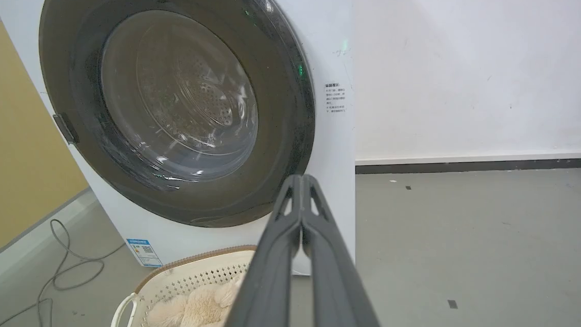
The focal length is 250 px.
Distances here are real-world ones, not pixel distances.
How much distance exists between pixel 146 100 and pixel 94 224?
0.821m

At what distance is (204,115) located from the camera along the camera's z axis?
0.505 meters

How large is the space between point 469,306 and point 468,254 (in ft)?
0.517

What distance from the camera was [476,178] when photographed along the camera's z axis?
3.012ft

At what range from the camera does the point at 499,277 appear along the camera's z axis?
57.5 centimetres

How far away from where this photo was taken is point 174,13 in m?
0.372

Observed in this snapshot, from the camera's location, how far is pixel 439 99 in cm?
83.3

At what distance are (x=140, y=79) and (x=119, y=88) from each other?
4.6 cm

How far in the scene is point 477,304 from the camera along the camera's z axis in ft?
1.741

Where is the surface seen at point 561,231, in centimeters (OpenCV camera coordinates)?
(76.0, 19.1, 65.0)

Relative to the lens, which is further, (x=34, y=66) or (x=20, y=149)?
(x=20, y=149)

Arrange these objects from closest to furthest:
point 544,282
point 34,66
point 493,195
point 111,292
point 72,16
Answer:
1. point 72,16
2. point 34,66
3. point 544,282
4. point 111,292
5. point 493,195

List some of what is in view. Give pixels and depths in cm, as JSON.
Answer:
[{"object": "white washing machine", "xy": [331, 52], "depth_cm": 36.3}, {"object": "cream laundry basket", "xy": [174, 278], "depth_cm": 56.2}]

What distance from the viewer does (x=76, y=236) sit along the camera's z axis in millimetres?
954

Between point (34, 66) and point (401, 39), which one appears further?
point (401, 39)

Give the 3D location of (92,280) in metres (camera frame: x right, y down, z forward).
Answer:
(-0.606, 0.356, 0.754)

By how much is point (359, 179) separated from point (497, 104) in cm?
53.3

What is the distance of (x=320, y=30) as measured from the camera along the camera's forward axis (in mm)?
351
